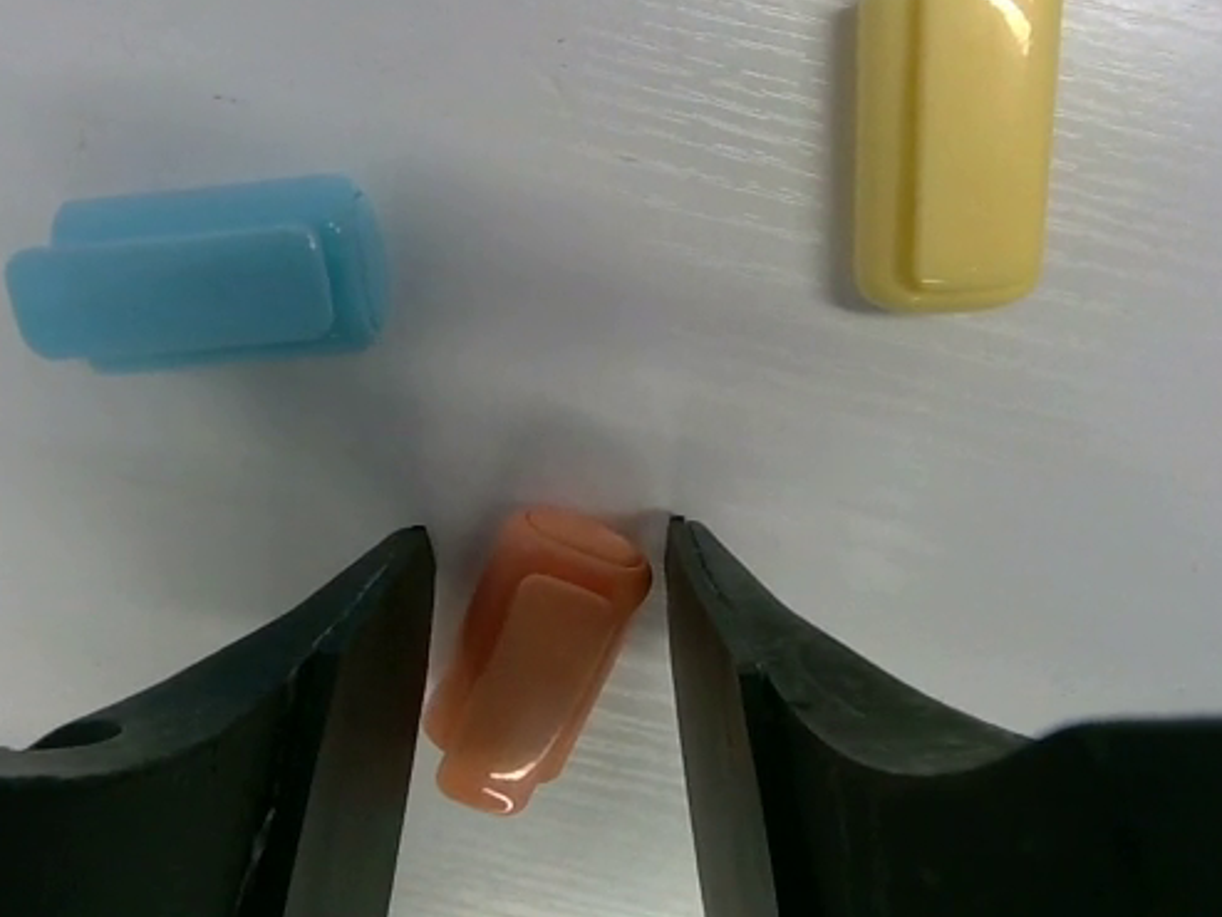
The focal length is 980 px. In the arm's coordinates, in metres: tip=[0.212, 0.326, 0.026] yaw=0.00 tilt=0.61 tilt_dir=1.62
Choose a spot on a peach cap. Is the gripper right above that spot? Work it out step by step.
Peach cap: at (524, 677)
Spot straight below the gripper: (548, 550)
Offset right in the picture ≈ -0.003 m
Offset up in the picture ≈ -0.014 m
Picture right, in the arm's axes = (cos(yaw), sin(yaw)) = (cos(0.00), sin(0.00)) = (1.000, 0.000)
Picture up, in the arm's axes = (-sin(yaw), cos(yaw)) = (0.000, 1.000)
Move = offset right × picture right + offset up × picture up = -0.003 × (1.000, 0.000) + (-0.014) × (0.000, 1.000) = (-0.003, -0.014) m
Goal = tip + move = (0.212, 0.326) + (-0.003, -0.014) = (0.209, 0.312) m
Length of the move = √((-0.003)² + (-0.014)²) = 0.014 m
Lined up (within 0.02 m)? 0.014 < 0.02, so yes
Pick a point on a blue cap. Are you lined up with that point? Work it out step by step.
Blue cap: at (194, 273)
Spot straight below the gripper: (548, 550)
Offset right in the picture ≈ -0.041 m
Offset up in the picture ≈ 0.045 m
Picture right, in the arm's axes = (cos(yaw), sin(yaw)) = (cos(0.00), sin(0.00)) = (1.000, 0.000)
Picture up, in the arm's axes = (-sin(yaw), cos(yaw)) = (0.000, 1.000)
Move = offset right × picture right + offset up × picture up = -0.041 × (1.000, 0.000) + 0.045 × (0.000, 1.000) = (-0.041, 0.045) m
Goal = tip + move = (0.212, 0.326) + (-0.041, 0.045) = (0.171, 0.371) m
Length of the move = √((-0.041)² + 0.045²) = 0.061 m
Lined up (within 0.02 m)? 0.061 ≥ 0.02, so no
